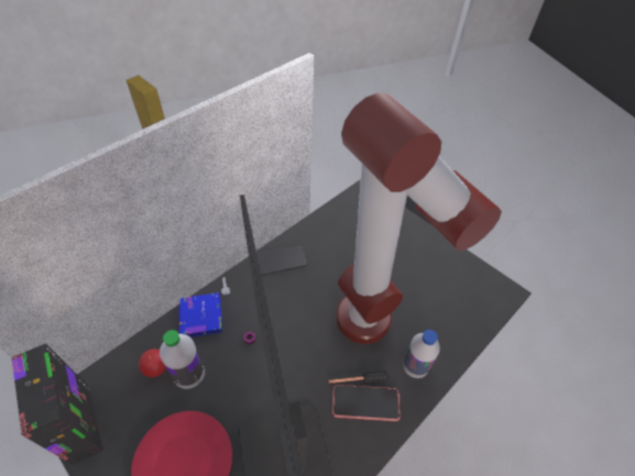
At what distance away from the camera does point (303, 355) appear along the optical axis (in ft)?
3.355

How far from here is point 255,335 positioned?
3.450 feet

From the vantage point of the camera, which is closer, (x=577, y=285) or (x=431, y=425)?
(x=431, y=425)

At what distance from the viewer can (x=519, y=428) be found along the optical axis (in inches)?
66.34

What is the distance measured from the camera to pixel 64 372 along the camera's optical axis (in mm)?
837

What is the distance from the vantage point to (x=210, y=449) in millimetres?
881

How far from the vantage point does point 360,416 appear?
930mm

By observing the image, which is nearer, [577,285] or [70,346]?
[70,346]

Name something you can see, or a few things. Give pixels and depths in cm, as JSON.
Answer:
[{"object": "phone", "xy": [365, 402], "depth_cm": 94.8}, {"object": "box", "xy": [55, 406], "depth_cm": 72.9}, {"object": "screwdriver", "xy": [368, 377], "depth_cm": 97.3}]

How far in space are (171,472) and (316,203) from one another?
1.727 metres

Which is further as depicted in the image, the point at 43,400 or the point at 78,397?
the point at 78,397

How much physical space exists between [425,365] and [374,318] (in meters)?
0.147

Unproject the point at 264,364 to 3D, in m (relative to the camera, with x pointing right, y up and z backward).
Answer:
(-0.122, -0.293, -1.006)

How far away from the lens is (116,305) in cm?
130.2

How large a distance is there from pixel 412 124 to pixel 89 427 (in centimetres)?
82.1

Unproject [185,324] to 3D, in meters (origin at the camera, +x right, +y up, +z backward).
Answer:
(-0.316, -0.209, -1.042)

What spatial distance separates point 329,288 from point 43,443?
0.682m

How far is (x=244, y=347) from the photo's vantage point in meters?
1.030
